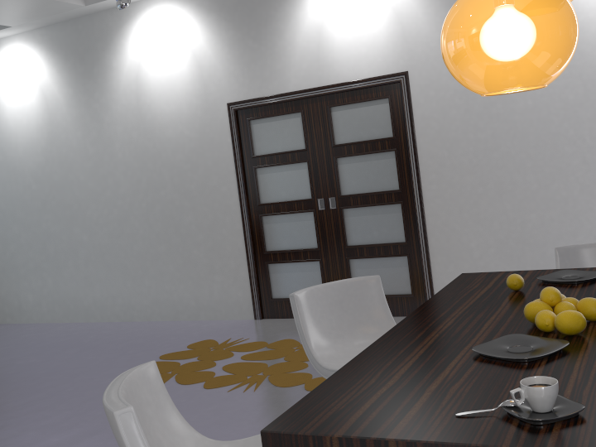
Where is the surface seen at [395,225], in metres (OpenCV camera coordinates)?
(0.83, 0.02, 6.31)

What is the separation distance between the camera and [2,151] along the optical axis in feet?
26.8

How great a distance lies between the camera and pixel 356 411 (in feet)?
5.98

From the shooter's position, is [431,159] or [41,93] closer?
[431,159]

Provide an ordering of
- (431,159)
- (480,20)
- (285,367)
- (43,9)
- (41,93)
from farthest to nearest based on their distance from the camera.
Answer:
(41,93), (43,9), (431,159), (285,367), (480,20)

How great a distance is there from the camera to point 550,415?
162 centimetres

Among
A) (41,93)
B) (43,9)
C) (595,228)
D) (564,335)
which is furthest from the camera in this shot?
(41,93)

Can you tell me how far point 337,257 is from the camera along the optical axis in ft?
21.5

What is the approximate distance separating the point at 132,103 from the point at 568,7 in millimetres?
5968

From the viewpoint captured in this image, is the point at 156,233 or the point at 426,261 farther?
the point at 156,233

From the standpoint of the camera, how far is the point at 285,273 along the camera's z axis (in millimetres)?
6827

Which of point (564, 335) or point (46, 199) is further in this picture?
point (46, 199)

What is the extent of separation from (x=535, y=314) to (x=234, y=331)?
443 cm

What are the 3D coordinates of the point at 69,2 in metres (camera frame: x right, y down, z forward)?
(-2.17, -2.10, 6.85)

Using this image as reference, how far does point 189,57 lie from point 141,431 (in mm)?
5409

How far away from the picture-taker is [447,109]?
234 inches

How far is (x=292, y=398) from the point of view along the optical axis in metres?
4.50

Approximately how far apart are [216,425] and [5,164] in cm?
523

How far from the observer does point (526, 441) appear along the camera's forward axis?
1.53 metres

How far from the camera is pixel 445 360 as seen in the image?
2.17 m

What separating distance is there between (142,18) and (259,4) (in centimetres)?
131

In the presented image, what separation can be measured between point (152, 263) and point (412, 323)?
16.8ft

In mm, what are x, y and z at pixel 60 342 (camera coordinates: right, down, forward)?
(-2279, 1140, 7037)
